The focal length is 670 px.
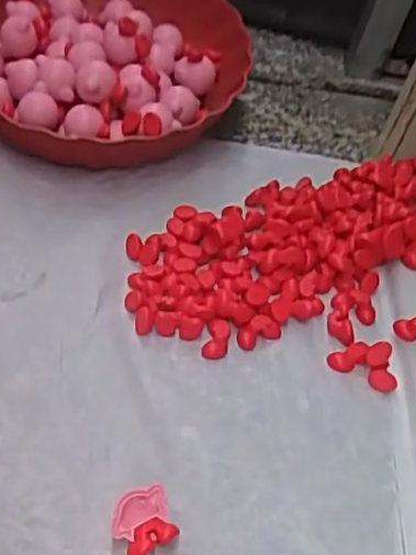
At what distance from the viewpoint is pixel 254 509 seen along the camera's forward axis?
0.376 m

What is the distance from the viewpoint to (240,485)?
0.386 metres

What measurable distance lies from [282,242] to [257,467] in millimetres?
172

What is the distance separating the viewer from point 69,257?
47.4 centimetres

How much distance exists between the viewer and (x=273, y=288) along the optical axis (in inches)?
19.34

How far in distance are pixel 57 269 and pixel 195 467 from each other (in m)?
0.170

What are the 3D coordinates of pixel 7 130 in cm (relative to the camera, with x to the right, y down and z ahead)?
(-15.1, -10.7, 51.9)

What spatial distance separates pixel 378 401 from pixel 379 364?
0.025 meters

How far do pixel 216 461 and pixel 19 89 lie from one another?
323 millimetres

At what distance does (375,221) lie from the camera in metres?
0.530

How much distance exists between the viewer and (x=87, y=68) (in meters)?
0.508

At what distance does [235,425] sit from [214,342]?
59 mm

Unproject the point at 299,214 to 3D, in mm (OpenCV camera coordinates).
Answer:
(64, -41, 522)

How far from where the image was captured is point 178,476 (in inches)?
14.97

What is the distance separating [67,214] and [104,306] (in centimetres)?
9.3

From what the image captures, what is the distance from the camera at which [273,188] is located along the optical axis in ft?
1.804

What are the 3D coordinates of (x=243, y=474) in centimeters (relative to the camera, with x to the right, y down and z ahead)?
(2.2, 11.6, 39.0)

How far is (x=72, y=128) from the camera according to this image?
0.503 meters
